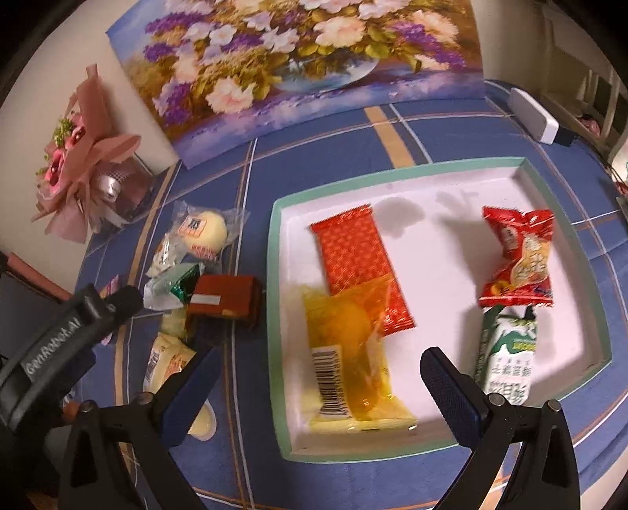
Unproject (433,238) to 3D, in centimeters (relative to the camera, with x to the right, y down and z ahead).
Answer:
(10.2, -3.3, 19.3)

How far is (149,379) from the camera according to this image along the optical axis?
0.558 feet

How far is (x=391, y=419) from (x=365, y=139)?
0.31m

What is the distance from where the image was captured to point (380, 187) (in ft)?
0.71

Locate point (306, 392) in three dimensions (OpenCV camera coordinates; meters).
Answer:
(-0.009, 0.092, 0.173)

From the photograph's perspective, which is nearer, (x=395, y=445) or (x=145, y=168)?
(x=395, y=445)

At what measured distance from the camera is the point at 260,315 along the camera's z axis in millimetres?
214

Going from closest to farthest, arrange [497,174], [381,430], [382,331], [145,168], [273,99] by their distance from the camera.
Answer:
1. [381,430]
2. [382,331]
3. [497,174]
4. [273,99]
5. [145,168]

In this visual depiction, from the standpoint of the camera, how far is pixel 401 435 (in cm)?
13.9

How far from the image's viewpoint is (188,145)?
0.35m

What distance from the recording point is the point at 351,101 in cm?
30.7

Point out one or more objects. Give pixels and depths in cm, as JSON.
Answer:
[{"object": "yellow packet", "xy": [349, 365], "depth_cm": 14.1}, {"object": "dark red box", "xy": [225, 300], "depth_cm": 20.1}, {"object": "red candy bag", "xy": [518, 259], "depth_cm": 12.2}, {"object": "green-white carton", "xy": [506, 353], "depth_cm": 11.7}, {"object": "red patterned bar", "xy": [357, 259], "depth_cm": 19.4}]

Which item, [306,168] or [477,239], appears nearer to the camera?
[477,239]

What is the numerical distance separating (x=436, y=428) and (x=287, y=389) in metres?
0.12

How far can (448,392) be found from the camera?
0.242 feet

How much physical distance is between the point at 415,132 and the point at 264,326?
30.1 centimetres

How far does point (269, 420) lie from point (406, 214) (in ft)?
0.72

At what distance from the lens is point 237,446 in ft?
0.55
